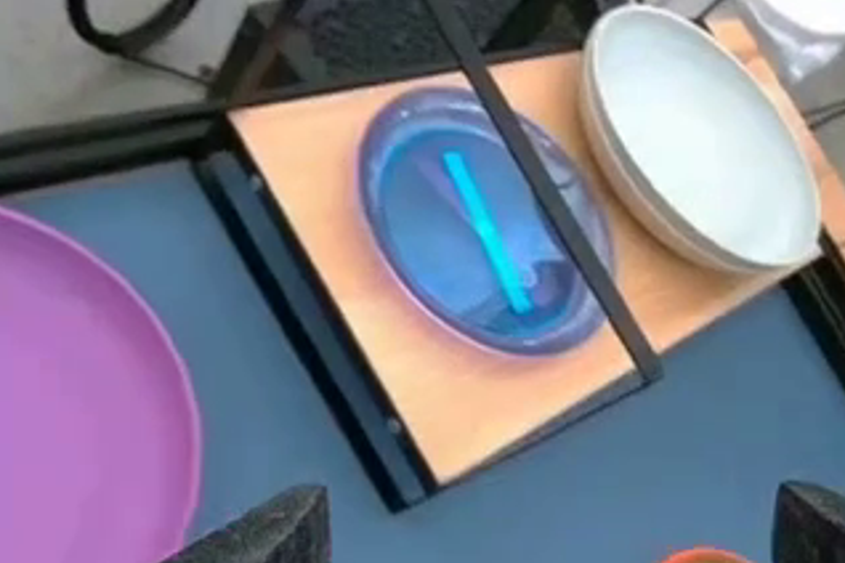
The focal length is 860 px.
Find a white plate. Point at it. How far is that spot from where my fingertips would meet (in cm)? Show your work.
Where the fingertips would meet: pixel (568, 526), depth ≈ 11.0 cm
White plate: pixel (697, 134), depth ≈ 55.9 cm
Forward = object depth − fingertip depth = 55.9 − 11.0 = 44.9 cm
Right of the fingertips ≈ 12.6 cm
Down from the fingertips ≈ -17.7 cm
Total distance = √(forward² + right² + down²) = √(44.9² + 12.6² + (-17.7)²) = 49.9 cm
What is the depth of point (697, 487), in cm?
54.1
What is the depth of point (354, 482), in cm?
41.3
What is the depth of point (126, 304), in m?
0.359
